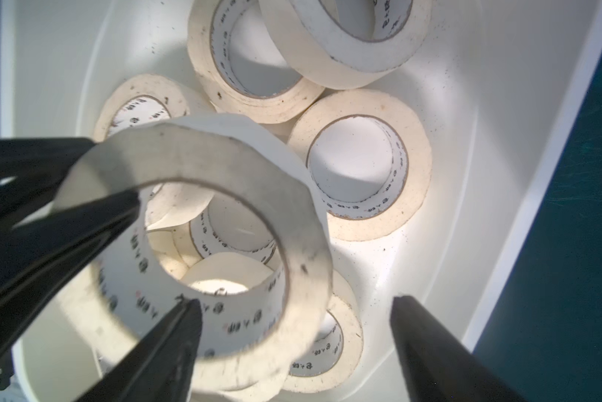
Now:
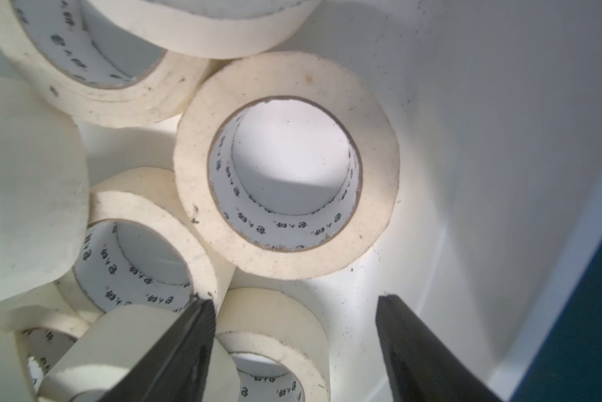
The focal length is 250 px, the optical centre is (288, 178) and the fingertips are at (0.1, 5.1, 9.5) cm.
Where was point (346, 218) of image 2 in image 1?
[392, 200]
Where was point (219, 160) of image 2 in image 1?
[310, 153]
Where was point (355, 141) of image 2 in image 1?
[406, 146]
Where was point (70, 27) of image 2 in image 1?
[225, 57]
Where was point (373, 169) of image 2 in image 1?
[415, 166]
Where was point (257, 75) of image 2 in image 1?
[352, 101]
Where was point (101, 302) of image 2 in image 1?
[200, 250]
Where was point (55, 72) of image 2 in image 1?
[224, 84]
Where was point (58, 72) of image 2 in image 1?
[226, 84]
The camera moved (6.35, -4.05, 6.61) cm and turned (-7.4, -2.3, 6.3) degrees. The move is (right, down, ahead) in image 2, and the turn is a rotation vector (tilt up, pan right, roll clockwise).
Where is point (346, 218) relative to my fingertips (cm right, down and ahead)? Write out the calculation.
Same point in image 1: (392, 200)
Lens distortion: small
With the camera's turn undone = (392, 200) rotated by (7.4, 2.3, -6.3) degrees = (404, 156)
Parallax in y = 156 − 218 = -62 px
Pixels from centre = 156 − 178 = -22 px
Depth = (focal length × move down − pixels from centre × move ahead) ÷ parallax = (250 × (-4.05) − (-22) × 6.61) ÷ (-62) = (-1012.5 − (-145.42)) ÷ (-62) = -867.08 ÷ (-62) = 14.0 cm
Right of the camera = (x − centre x) × depth ÷ focal length = (346 − 288) × 14.0 ÷ 250 = 3.2 cm
Down from the camera = (y − centre y) × depth ÷ focal length = (218 − 178) × 14.0 ÷ 250 = 2.2 cm
Offset = (right, down, depth) − fingertips = (3.2, 2.2, 14.0) − (0.1, 5.1, 9.5) = (3.1, -2.9, 4.5) cm
If I closed now, would that point be between the fingertips? no
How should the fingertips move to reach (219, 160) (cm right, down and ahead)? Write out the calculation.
Same point in image 1: (310, 153)
Lens distortion: small
With the camera's turn undone = (310, 153) rotated by (7.4, 2.3, -6.3) degrees = (316, 117)
Parallax in x = 316 − 219 = 97 px
Pixels from centre = 316 − 288 = 28 px
Depth = (focal length × move right − pixels from centre × move ahead) ÷ parallax = (250 × 6.35 − 28 × 6.61) ÷ 97 = (1587.5 − 185.08) ÷ 97 = 1402.42 ÷ 97 = 14.5 cm
Right of the camera = (x − centre x) × depth ÷ focal length = (219 − 288) × 14.5 ÷ 250 = -4.0 cm
Down from the camera = (y − centre y) × depth ÷ focal length = (160 − 178) × 14.5 ÷ 250 = -1.0 cm
Offset = (right, down, depth) − fingertips = (-4.0, -1.0, 14.5) − (0.1, 5.1, 9.5) = (-4.1, -6.1, 5.0) cm
If I closed now, would that point be between the fingertips? no
